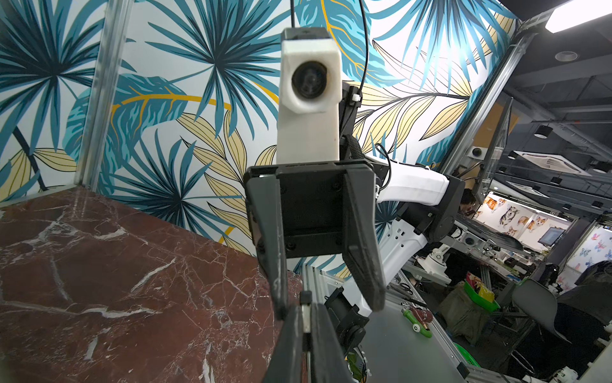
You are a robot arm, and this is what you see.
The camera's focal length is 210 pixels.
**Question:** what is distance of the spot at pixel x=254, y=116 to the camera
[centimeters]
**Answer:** 65 cm or so.

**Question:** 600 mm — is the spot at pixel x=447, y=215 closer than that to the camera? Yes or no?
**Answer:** yes

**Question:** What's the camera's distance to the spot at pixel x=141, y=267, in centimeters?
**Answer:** It's roughly 48 cm from the lens.

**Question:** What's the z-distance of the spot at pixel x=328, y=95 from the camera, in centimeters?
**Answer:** The spot at pixel x=328, y=95 sits about 13 cm away.

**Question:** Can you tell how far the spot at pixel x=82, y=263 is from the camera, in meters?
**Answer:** I'd say 0.42 m.

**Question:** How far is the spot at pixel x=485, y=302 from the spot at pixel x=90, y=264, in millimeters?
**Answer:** Close to 2925 mm.

